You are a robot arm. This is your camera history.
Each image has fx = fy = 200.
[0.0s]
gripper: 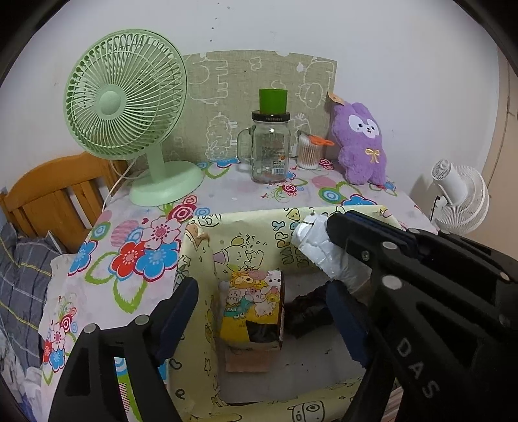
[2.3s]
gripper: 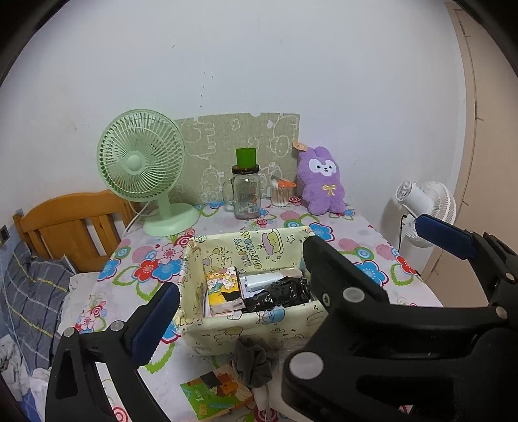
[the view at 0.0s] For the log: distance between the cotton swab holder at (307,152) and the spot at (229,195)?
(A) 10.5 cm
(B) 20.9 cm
(B)
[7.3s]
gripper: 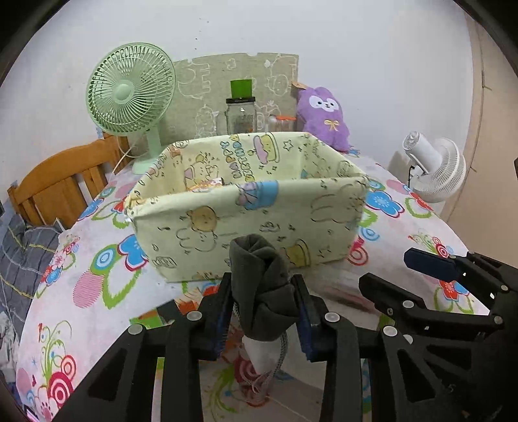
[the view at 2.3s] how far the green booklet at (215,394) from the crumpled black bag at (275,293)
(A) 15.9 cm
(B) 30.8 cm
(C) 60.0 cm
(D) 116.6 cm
(A)
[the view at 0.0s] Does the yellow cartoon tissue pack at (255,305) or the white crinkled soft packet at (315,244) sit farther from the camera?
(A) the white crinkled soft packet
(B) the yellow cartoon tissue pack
(B)
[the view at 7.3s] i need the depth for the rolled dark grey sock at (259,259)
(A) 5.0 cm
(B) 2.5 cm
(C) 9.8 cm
(C)
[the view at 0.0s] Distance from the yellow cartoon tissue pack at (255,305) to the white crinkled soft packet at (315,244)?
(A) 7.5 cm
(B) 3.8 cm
(A)
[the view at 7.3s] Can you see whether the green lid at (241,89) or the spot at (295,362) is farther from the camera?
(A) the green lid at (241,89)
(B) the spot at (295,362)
(A)
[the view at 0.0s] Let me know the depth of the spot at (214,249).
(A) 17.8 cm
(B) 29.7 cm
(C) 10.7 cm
(A)
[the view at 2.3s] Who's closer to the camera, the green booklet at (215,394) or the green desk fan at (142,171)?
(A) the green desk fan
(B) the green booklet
(B)
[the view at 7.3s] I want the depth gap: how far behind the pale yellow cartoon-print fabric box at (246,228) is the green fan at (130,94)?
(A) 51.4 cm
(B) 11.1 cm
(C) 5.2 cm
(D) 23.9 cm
(B)
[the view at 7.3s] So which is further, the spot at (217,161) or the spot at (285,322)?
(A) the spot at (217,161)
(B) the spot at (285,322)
(A)
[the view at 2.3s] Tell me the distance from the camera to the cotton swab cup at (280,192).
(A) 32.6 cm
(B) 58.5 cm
(B)
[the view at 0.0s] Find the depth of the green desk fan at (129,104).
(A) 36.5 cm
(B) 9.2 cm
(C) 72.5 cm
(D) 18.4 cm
(D)
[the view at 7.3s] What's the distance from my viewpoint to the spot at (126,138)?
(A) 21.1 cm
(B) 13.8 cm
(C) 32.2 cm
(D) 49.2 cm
(D)
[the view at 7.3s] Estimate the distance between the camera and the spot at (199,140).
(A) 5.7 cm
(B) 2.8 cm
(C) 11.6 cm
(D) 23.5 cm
(D)
